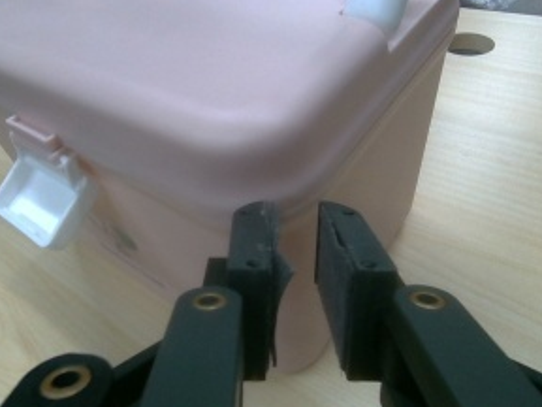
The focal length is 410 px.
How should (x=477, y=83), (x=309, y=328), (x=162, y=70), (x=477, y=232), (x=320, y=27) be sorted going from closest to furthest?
(x=162, y=70) < (x=320, y=27) < (x=309, y=328) < (x=477, y=232) < (x=477, y=83)

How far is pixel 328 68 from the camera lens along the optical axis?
10.2 cm

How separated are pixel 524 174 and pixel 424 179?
0.210 ft

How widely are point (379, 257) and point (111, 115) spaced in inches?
3.02

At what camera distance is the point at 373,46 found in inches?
5.19

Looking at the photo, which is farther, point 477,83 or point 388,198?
point 477,83

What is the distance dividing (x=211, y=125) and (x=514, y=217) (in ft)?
0.77

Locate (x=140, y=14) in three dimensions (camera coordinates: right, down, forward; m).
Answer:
(-0.051, -0.074, 0.158)

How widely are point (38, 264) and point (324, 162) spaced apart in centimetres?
25.6

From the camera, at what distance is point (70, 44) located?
0.464 feet

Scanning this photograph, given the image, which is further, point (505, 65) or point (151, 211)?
point (505, 65)

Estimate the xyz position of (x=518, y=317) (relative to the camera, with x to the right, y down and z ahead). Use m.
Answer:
(0.127, 0.059, 0.214)

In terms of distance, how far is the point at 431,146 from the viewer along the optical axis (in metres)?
0.31

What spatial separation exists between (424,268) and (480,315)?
0.124ft

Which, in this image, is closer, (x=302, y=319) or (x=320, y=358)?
(x=302, y=319)

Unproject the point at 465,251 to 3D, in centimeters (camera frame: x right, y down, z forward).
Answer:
(11.5, 2.8, 24.5)

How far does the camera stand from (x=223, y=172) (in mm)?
93

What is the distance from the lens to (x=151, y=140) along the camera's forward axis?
9.9 cm

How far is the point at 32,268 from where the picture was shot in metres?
0.28

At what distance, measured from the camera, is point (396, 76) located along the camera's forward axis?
137 mm

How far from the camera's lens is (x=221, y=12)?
15.1 centimetres

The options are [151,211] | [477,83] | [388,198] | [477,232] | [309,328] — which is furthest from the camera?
[477,83]

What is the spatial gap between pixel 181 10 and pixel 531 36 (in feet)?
1.25
